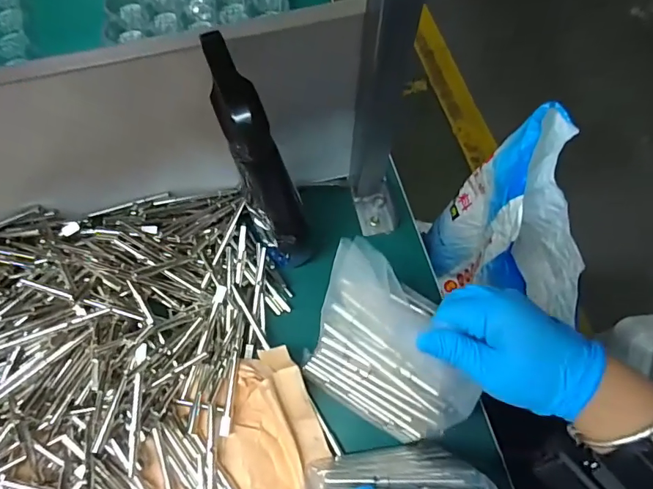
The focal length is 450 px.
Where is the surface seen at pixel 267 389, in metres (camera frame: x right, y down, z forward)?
(-0.054, 0.131, 0.406)

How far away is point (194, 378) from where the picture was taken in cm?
43.0

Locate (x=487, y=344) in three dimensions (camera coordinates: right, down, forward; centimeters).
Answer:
(10.3, 6.5, 29.2)

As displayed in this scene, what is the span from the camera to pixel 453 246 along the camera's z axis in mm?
911

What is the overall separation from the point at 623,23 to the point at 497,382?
6.794ft

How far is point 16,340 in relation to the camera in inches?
15.81

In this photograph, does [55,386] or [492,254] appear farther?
[492,254]

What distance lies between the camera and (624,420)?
0.261 m

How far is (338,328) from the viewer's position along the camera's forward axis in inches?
14.86

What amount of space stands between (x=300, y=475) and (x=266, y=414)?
2.46 inches

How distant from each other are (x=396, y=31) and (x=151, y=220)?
55.19 inches

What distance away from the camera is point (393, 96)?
152.7 cm

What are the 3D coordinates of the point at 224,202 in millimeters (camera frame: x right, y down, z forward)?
(-111, -46, 483)

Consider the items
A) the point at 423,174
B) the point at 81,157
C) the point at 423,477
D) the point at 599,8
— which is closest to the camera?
the point at 423,477

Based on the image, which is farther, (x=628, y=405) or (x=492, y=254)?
(x=492, y=254)

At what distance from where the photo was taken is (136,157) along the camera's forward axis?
482 millimetres

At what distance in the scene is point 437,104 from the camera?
150.0cm

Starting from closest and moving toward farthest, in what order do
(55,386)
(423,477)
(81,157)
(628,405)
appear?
(628,405) → (423,477) → (55,386) → (81,157)

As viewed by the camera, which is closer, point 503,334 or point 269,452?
point 503,334

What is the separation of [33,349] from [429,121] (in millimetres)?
1344

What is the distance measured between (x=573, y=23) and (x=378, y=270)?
2.195 metres

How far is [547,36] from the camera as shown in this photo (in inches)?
83.33

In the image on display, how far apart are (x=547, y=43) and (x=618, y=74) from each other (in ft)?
1.439
